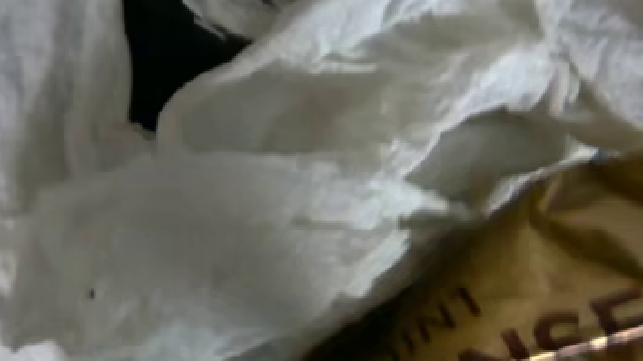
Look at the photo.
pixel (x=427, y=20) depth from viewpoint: 67 mm.
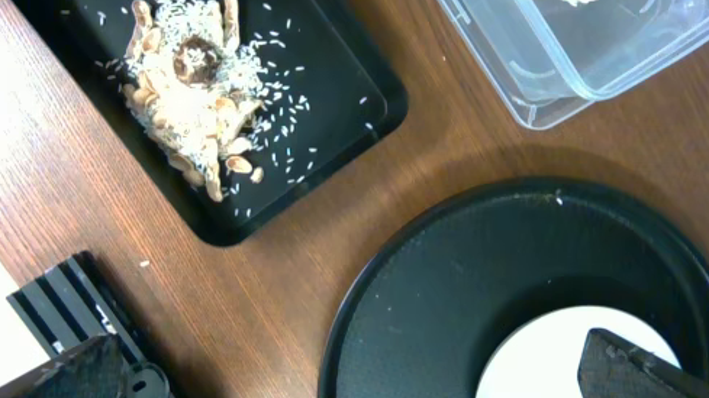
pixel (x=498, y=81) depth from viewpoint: 385 mm.
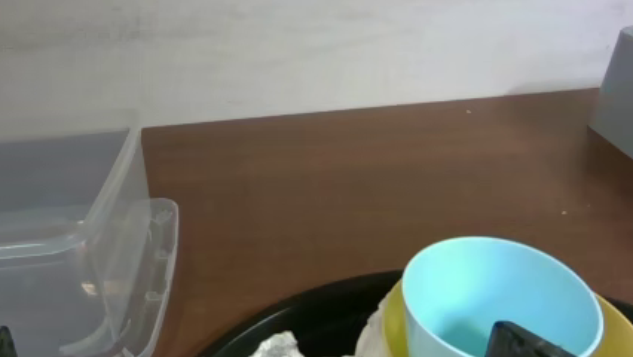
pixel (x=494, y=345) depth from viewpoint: 97 mm.
